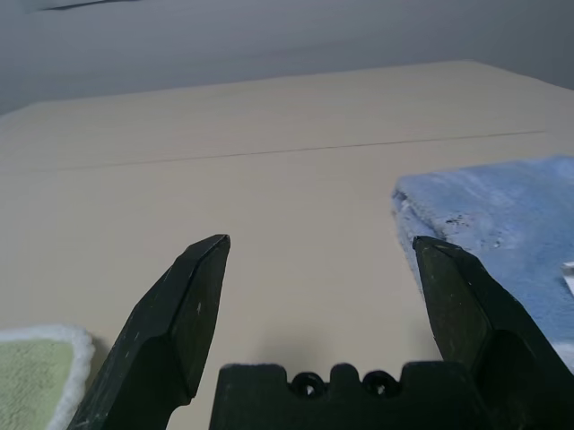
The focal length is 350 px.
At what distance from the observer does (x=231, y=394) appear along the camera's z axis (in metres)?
0.062

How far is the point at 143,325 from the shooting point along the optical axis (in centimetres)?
8.1

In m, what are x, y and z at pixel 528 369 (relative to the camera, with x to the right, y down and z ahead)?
(0.047, 0.029, 0.068)

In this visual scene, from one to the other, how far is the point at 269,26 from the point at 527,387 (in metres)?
0.755

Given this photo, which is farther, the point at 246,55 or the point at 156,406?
the point at 246,55

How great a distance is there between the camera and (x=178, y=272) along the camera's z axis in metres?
0.098

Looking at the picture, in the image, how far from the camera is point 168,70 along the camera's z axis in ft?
2.439

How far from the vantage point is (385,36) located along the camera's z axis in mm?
698

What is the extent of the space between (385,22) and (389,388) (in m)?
0.772

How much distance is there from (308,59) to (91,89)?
0.484 metres

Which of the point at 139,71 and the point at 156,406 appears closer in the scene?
the point at 156,406

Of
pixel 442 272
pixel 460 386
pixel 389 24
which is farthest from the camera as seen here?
pixel 389 24

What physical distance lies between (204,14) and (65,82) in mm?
346

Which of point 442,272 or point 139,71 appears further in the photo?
point 139,71

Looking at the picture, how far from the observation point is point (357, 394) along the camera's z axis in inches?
2.38

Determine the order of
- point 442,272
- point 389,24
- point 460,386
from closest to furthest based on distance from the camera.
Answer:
point 460,386
point 442,272
point 389,24

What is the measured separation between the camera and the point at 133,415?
7.2 centimetres

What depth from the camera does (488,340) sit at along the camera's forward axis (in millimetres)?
76

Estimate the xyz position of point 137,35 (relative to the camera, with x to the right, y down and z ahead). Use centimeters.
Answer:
(-29.6, -37.8, 70.8)

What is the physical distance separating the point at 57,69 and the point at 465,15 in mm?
846

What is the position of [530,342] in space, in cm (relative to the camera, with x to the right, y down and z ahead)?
(4.9, 2.4, 7.0)

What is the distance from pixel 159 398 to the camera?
8.2 centimetres

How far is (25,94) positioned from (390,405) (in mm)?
983
